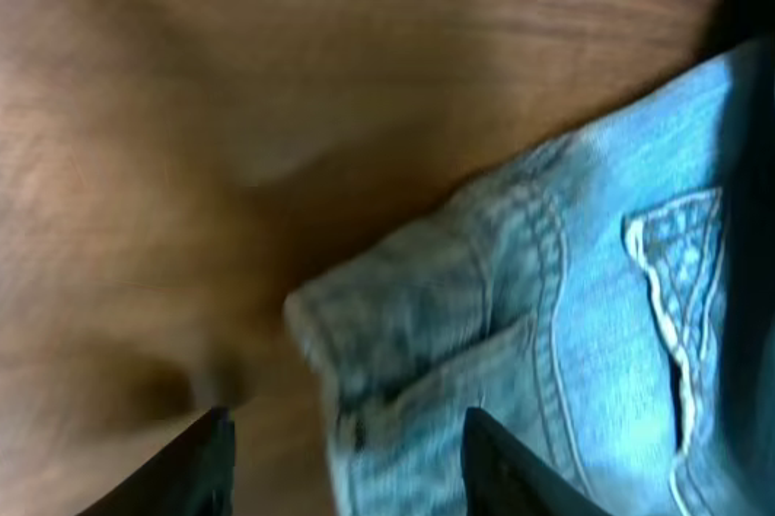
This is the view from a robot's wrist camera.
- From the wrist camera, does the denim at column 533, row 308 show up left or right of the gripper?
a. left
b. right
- b
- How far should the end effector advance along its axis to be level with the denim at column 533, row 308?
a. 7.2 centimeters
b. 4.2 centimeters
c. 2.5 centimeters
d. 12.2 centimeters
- b
